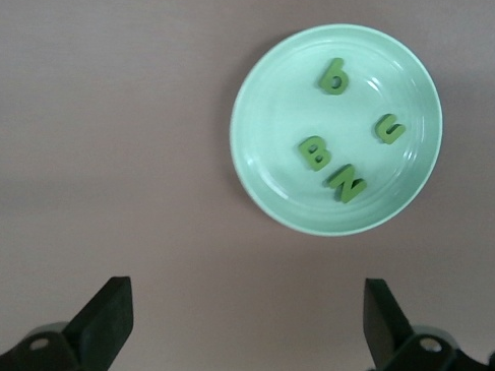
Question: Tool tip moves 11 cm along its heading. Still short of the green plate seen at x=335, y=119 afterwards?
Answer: Yep

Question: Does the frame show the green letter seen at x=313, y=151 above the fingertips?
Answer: Yep.

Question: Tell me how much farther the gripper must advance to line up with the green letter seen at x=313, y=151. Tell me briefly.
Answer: Around 22.7 cm to go.

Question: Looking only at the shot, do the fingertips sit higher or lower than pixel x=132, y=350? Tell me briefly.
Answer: The fingertips are higher in the shot.

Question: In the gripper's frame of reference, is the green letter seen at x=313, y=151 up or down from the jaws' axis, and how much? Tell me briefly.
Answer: Move the gripper 4.2 cm up.

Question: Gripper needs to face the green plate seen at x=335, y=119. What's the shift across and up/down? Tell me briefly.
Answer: It needs 7.2 cm to the right and 7.4 cm up.

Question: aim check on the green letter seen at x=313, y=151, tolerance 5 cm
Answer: Nope

